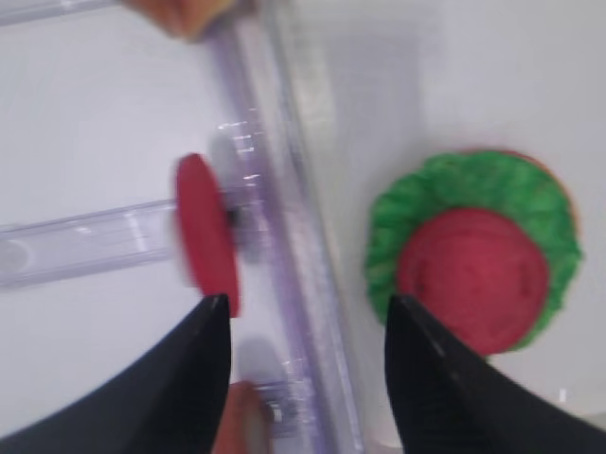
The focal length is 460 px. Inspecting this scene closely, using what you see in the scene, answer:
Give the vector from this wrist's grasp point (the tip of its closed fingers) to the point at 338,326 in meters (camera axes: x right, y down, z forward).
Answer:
(0.020, 0.046, 0.163)

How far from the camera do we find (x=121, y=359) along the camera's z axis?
284 mm

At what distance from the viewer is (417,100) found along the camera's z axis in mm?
258

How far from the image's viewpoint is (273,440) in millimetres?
300

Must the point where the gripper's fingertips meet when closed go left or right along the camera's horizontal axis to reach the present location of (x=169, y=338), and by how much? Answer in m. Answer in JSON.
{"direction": "left", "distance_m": 0.028}

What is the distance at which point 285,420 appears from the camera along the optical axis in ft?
0.987

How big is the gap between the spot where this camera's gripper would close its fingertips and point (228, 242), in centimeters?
13.4

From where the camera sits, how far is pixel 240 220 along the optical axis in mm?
270

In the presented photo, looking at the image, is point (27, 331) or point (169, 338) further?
point (27, 331)

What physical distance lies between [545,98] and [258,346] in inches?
8.73

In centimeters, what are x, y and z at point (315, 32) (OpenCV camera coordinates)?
(0.6, -9.2, 24.8)

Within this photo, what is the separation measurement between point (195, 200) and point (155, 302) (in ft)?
0.335

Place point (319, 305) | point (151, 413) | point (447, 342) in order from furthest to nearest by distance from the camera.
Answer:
point (319, 305) > point (447, 342) > point (151, 413)

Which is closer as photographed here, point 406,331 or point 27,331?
point 406,331

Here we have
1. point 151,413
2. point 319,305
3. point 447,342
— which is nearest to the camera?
point 151,413

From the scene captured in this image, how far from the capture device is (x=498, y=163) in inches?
9.73

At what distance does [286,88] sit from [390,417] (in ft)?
0.710

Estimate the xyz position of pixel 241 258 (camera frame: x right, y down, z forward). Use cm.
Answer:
(-3.7, 3.1, 27.6)

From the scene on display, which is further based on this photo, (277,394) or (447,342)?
(277,394)

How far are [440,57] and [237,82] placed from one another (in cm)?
11.1

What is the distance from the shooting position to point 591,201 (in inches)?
10.74

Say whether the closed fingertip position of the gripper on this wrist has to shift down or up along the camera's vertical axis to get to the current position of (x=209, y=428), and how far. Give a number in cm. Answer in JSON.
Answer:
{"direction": "down", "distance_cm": 2.0}

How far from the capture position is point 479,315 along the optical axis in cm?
25.5

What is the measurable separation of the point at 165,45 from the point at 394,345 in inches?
8.02

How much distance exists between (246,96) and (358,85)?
0.061 m

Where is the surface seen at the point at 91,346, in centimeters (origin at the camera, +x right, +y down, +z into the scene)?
(-12.8, 8.5, 28.1)

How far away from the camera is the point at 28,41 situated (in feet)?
0.793
